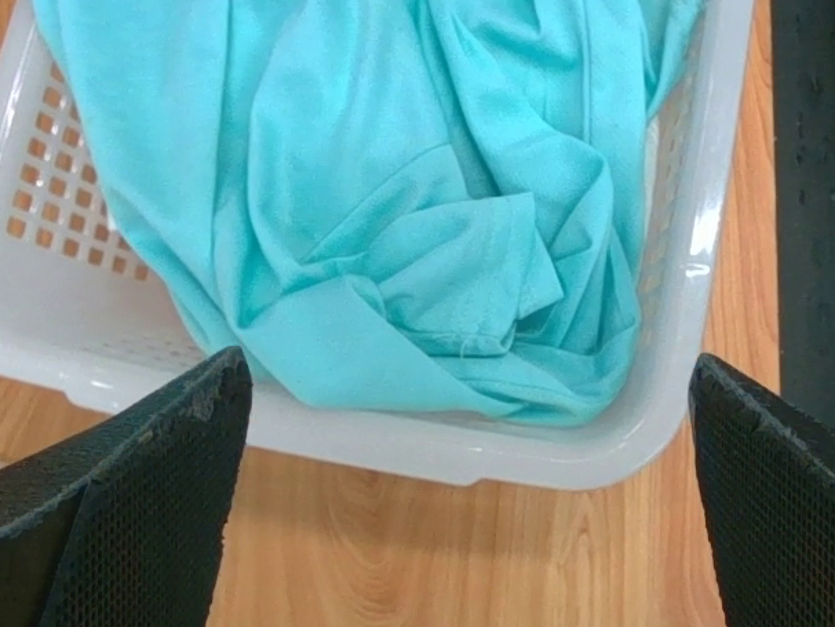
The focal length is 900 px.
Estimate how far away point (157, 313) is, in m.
0.360
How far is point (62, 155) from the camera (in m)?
0.349
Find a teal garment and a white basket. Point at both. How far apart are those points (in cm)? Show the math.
Teal garment: pixel (371, 87), depth: about 31.1 cm
White basket: pixel (58, 314), depth: about 31.9 cm
Difference in the image plane: about 13.8 cm
Depth difference = 31.9 - 31.1 = 0.8 cm
Total distance = sqrt(difference in the image plane^2 + depth difference^2) = sqrt(13.8^2 + 0.8^2) = 13.8 cm
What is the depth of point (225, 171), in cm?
31.0
